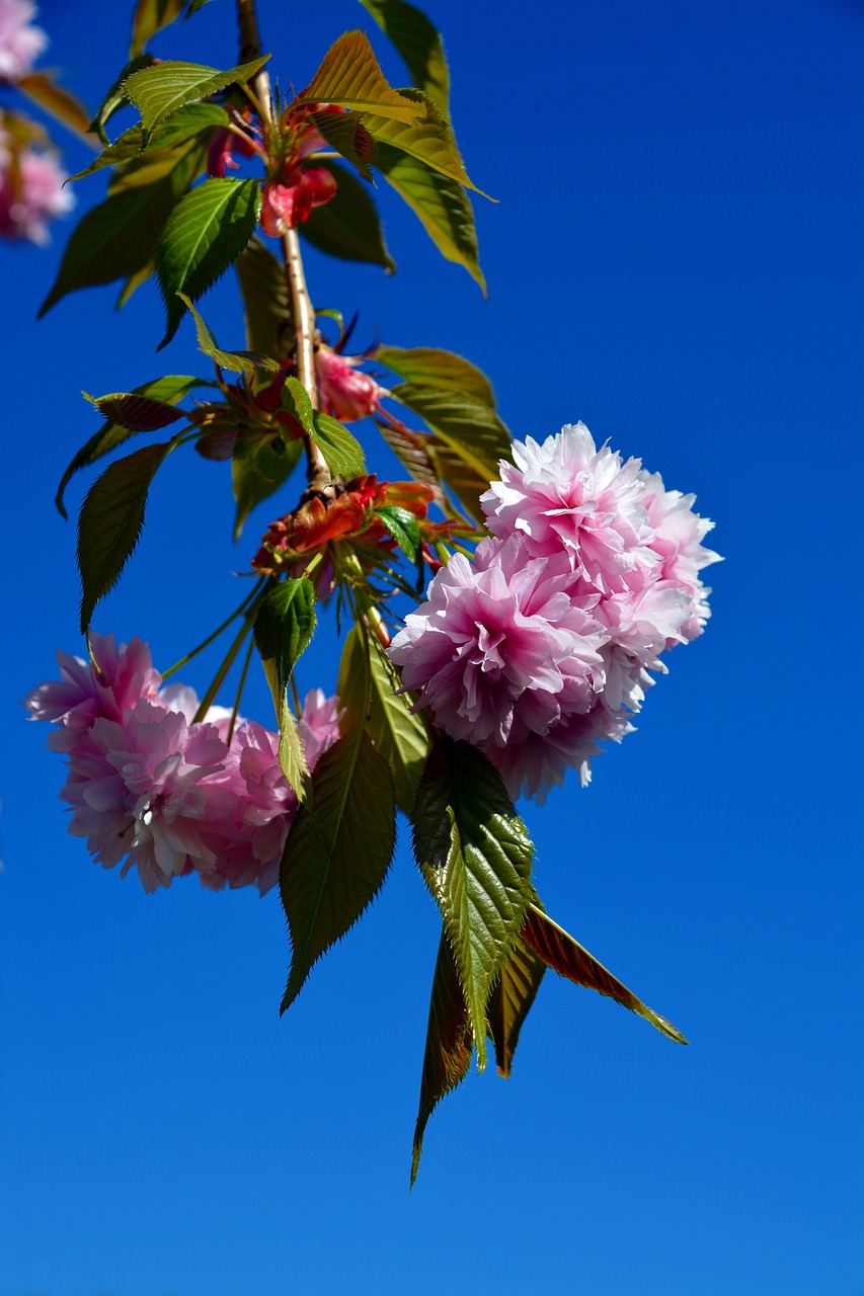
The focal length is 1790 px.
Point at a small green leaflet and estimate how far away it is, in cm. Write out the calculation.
Position in the image: (336, 851)
Endpoints: (285, 1008), (365, 731)
Size in the image = sqrt((365 - 285)^2 + (1008 - 731)^2) = 288 px
True size ≈ 7.2 cm
Depth = focal length * true size / size in the image = 1790 * 7.2 / 288 = 44.8 cm
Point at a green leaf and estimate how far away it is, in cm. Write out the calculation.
Position in the image: (472, 867)
Endpoints: (457, 743), (483, 1067)
Size in the image = sqrt((483 - 457)^2 + (1067 - 743)^2) = 325 px
True size ≈ 7.7 cm
Depth = focal length * true size / size in the image = 1790 * 7.7 / 325 = 42.4 cm
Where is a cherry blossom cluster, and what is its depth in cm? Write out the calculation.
Position in the image: (558, 610)
Endpoints: (483, 749), (638, 462)
Size in the image = sqrt((638 - 483)^2 + (749 - 462)^2) = 326 px
True size ≈ 8.0 cm
Depth = focal length * true size / size in the image = 1790 * 8.0 / 326 = 43.9 cm
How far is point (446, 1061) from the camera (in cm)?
43.3
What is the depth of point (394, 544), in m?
0.466
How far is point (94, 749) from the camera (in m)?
0.474
